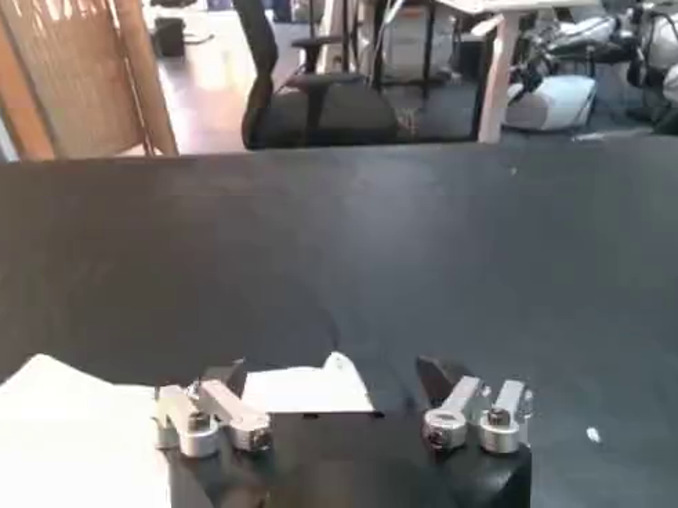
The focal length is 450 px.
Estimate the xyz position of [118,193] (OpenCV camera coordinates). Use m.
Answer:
(-0.217, -0.059, 0.430)

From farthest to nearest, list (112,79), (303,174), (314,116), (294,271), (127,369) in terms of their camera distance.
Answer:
(112,79) → (314,116) → (303,174) → (294,271) → (127,369)

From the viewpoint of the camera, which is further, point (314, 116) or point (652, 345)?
point (314, 116)

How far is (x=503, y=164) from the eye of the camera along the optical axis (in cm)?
45.8

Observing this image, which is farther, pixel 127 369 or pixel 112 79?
pixel 112 79

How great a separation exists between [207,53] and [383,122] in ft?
13.132

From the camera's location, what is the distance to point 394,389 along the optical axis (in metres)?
0.239

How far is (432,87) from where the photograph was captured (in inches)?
133.51

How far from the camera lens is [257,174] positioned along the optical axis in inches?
17.80

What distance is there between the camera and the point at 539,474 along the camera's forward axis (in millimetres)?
201

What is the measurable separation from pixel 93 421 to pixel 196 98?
12.070ft

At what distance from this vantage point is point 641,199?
396 mm

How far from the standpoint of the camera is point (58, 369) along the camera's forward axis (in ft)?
0.817

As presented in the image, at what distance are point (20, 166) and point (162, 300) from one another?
13.39 inches

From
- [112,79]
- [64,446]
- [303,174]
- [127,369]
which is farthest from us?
[112,79]

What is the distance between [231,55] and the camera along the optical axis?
15.304 ft

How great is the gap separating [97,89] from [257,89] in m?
1.218

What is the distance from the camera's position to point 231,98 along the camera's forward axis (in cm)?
349.3

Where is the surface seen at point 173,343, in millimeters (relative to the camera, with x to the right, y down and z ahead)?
(-101, 54, 267)

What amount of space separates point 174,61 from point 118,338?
4.845m

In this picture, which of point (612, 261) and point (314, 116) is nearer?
point (612, 261)

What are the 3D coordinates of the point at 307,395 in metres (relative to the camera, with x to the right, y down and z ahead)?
(-0.017, 0.074, 0.235)

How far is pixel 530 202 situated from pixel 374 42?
1985mm
